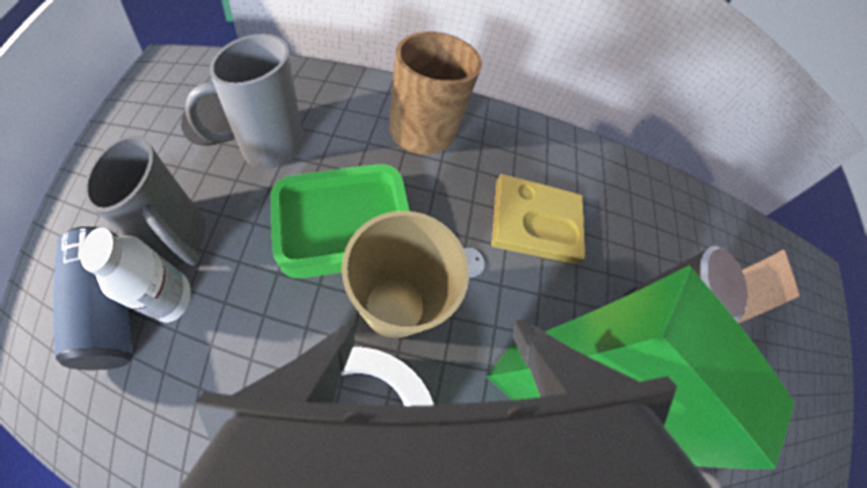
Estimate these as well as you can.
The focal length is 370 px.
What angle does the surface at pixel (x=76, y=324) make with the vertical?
71 deg

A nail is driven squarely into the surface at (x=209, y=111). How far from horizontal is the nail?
90 deg

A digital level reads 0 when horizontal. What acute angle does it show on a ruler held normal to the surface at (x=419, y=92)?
1 deg

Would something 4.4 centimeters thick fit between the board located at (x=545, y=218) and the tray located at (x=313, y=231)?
Yes

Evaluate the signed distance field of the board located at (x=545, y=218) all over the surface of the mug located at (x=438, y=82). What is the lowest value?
6.2 centimeters

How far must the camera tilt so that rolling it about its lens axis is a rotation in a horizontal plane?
25 deg

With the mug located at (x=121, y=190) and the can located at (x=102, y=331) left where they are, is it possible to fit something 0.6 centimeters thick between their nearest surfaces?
Yes

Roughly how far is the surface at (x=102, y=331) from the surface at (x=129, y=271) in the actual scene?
6.5 centimeters

